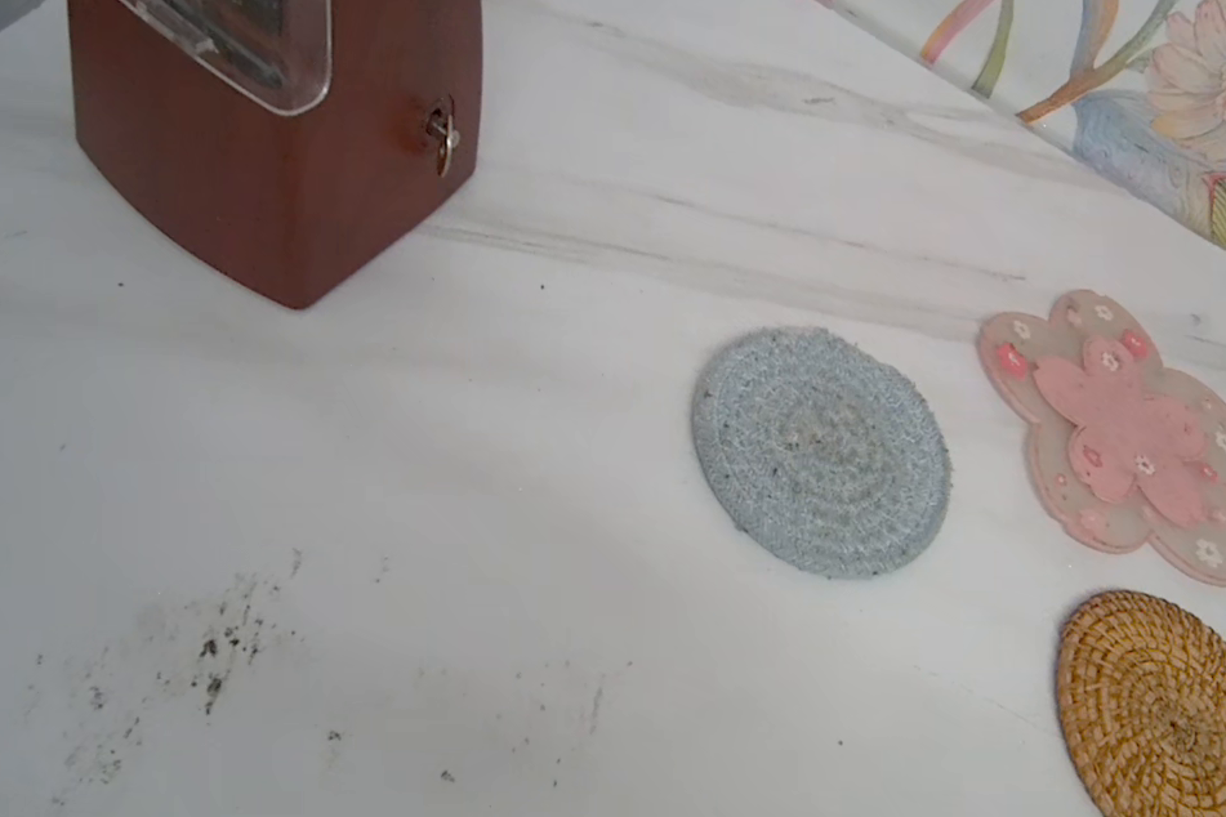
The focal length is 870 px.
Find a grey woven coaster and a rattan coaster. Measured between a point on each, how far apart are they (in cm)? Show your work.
Grey woven coaster: at (823, 455), depth: about 33.2 cm
Rattan coaster: at (1167, 718), depth: about 33.2 cm
Gap in the image plane: about 16.2 cm
Depth gap = 33.2 - 33.2 = 0.0 cm
Total distance = sqrt(gap in the image plane^2 + depth gap^2) = sqrt(16.2^2 + 0.0^2) = 16.2 cm
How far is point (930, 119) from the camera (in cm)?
47.8
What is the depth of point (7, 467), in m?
0.234
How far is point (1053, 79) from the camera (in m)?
0.535
